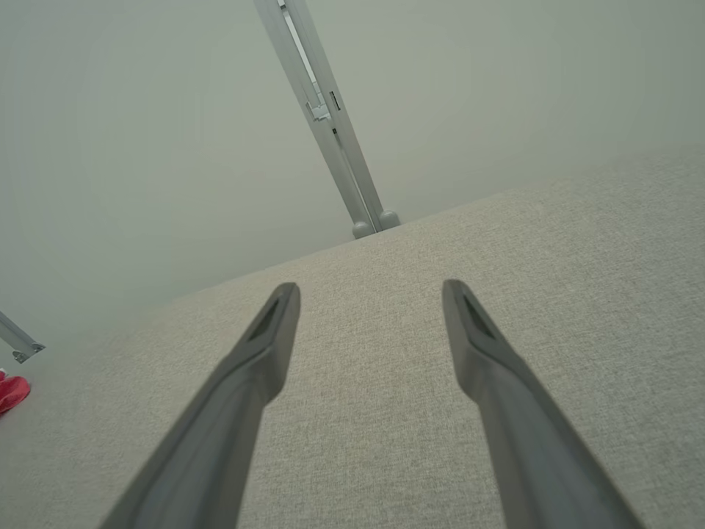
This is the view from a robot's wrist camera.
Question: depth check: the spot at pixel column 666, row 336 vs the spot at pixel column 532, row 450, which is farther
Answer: I think the spot at pixel column 666, row 336.

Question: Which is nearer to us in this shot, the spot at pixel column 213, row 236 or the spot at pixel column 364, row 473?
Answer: The spot at pixel column 364, row 473, I think.

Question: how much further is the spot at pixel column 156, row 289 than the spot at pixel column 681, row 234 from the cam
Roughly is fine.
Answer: 65 cm farther.

